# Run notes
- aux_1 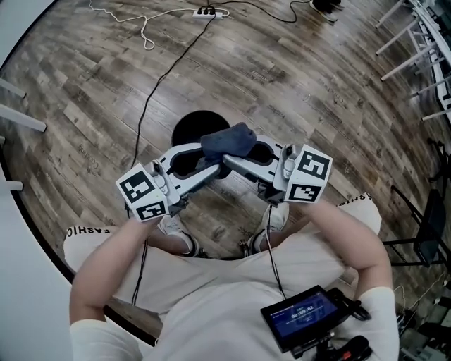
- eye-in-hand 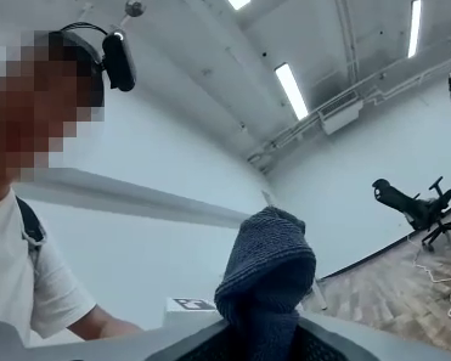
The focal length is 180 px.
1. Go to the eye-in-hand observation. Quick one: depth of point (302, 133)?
It's roughly 12.6 ft from the lens.
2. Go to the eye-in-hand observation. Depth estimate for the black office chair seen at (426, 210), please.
That's 4.1 ft.
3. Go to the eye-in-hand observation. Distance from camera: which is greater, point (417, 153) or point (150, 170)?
I think point (417, 153).
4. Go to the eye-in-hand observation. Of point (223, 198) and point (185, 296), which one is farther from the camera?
Point (223, 198) is more distant.
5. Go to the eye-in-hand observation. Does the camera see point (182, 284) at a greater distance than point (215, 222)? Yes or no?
No.
